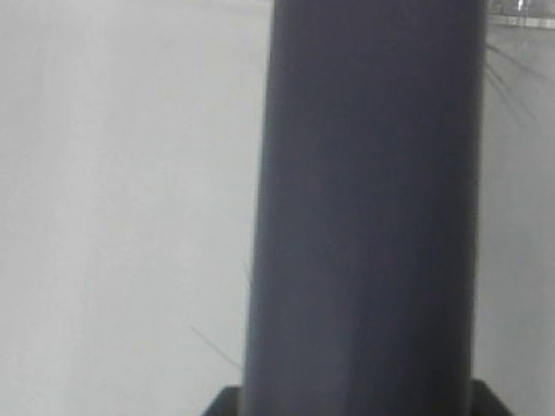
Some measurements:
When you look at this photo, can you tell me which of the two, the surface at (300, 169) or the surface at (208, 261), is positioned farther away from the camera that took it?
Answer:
the surface at (208, 261)
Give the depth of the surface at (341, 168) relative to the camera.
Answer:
3.5 inches
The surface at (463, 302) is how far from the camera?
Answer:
3.5 inches
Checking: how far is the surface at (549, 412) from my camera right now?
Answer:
12.0 inches
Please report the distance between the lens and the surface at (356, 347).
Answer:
3.3 inches
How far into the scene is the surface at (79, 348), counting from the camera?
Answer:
12.4 inches
